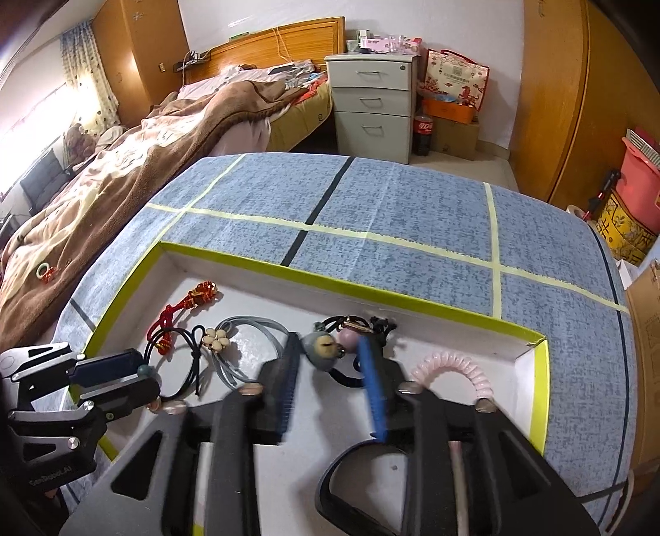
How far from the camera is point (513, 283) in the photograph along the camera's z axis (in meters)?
0.15

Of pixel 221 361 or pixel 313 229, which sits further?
pixel 313 229

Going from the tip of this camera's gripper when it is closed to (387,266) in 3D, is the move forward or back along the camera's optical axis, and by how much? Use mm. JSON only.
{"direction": "forward", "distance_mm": 42}

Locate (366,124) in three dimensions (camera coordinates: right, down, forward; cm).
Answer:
(18.8, -74.0, 106.7)

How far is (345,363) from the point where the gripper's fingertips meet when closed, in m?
0.01

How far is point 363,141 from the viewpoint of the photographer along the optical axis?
1.15 meters

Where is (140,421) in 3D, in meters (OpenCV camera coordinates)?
(-0.126, 0.097, 0.114)

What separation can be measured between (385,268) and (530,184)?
3.773 feet

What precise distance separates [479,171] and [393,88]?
64.3 centimetres

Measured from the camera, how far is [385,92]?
0.90m

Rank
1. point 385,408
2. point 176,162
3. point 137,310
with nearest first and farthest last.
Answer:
1. point 385,408
2. point 137,310
3. point 176,162

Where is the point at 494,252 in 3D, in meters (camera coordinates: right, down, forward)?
(0.131, -0.019, 0.168)

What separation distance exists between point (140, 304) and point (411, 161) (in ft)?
4.39

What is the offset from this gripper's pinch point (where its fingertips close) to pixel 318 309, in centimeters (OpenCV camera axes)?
(-0.7, -1.8, 2.0)

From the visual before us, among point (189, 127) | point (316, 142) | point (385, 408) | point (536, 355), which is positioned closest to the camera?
point (385, 408)

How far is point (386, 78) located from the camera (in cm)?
82.6

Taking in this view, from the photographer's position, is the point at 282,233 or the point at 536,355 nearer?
the point at 536,355

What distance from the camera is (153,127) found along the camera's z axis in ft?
3.17

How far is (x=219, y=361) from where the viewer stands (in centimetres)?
13.7

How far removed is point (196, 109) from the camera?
965 millimetres

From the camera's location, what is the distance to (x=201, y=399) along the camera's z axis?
0.412ft

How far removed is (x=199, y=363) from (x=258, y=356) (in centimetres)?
3.8

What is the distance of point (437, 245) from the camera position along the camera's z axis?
0.582 feet

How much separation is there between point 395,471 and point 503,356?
0.09 meters

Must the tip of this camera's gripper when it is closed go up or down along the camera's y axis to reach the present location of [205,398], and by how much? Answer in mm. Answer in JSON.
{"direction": "down", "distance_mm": 36}

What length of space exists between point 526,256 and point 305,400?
0.646 ft

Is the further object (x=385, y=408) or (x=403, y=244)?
(x=403, y=244)
